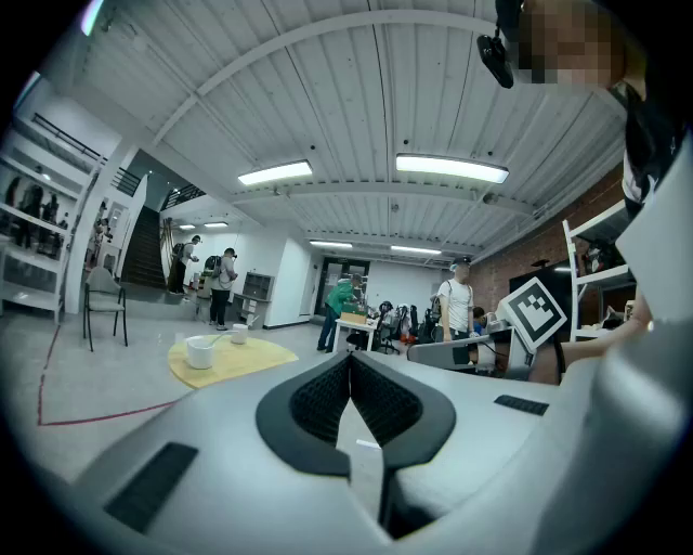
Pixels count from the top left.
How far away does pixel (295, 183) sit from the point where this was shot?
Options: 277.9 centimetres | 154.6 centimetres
277.9 centimetres
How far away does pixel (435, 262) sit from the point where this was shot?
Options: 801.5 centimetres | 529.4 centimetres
529.4 centimetres
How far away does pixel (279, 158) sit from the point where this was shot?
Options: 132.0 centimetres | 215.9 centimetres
215.9 centimetres
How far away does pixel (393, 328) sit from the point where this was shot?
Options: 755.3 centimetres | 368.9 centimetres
368.9 centimetres
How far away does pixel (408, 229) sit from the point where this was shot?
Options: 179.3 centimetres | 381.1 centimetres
381.1 centimetres
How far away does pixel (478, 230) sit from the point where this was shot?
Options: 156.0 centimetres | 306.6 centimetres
306.6 centimetres
